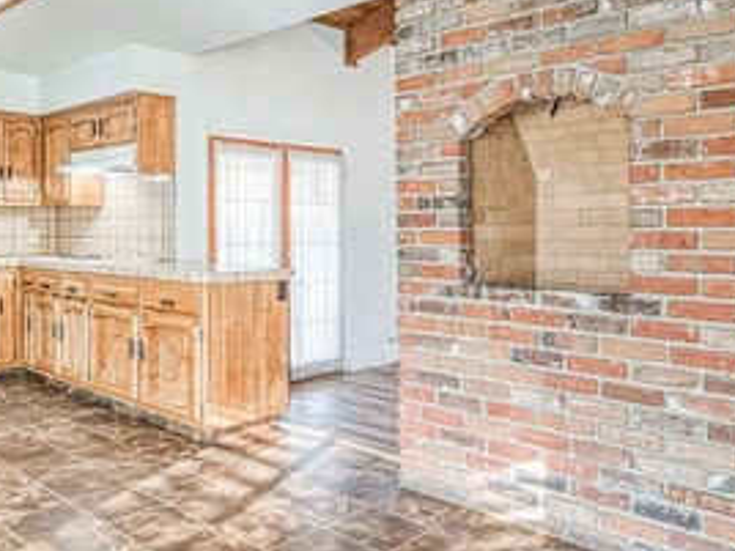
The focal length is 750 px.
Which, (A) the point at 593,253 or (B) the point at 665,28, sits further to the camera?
(A) the point at 593,253

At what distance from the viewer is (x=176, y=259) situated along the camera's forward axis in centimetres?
519

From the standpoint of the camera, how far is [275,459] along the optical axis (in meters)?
3.90

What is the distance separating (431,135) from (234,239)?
2.62 metres

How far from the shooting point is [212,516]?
3103 millimetres

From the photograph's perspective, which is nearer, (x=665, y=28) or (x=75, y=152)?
(x=665, y=28)

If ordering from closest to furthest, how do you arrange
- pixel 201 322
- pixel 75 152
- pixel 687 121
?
pixel 687 121, pixel 201 322, pixel 75 152

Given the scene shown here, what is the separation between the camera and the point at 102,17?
13.7ft

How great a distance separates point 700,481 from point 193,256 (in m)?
3.57

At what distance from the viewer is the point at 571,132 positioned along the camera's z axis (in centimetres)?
319

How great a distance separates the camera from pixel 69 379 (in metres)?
5.01

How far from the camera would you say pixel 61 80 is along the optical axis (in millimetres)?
5511

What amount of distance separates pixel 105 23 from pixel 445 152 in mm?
2395

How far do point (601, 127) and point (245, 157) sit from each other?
3.14 m

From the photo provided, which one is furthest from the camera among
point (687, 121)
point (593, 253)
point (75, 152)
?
point (75, 152)

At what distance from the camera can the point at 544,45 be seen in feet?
9.77

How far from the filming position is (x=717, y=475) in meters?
2.70

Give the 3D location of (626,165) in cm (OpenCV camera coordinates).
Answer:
(99, -45, 308)

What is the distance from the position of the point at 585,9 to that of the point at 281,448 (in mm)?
2616

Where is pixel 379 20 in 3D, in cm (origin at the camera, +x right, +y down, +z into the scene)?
(7, -197, 564)

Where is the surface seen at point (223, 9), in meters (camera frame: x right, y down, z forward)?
(-0.84, -1.55, 4.13)

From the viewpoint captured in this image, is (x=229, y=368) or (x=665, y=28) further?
(x=229, y=368)

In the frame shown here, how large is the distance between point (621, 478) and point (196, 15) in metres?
3.22
